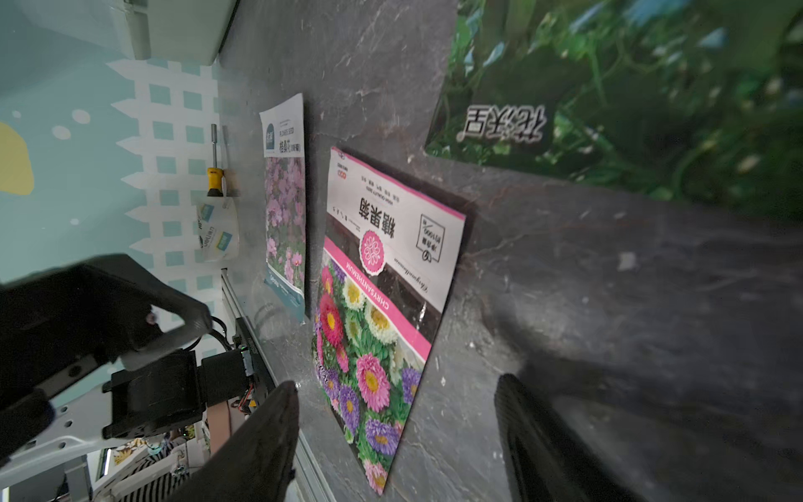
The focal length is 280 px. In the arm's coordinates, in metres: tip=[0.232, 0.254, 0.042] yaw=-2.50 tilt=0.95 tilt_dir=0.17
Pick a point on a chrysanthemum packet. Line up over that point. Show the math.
Chrysanthemum packet: at (394, 234)
Where the gripper would land: (459, 370)
Error right in the picture ≈ -0.040 m
Error up in the picture ≈ 0.051 m
Picture right, in the arm's axes = (cos(yaw), sin(yaw)) = (cos(-2.50), sin(-2.50)) = (-0.801, -0.598)
Picture up, in the arm's axes = (-sin(yaw), cos(yaw)) = (0.598, -0.801)
Move = error right × picture right + error up × picture up = -0.040 × (-0.801, -0.598) + 0.051 × (0.598, -0.801) = (0.063, -0.017) m
Target = tip + move = (0.232, 0.254) + (0.063, -0.017) = (0.295, 0.237) m
Length of the move = √(0.063² + (-0.017)²) = 0.065 m
Lined up to begin with (within 0.02 m)? 0.065 ≥ 0.02, so no
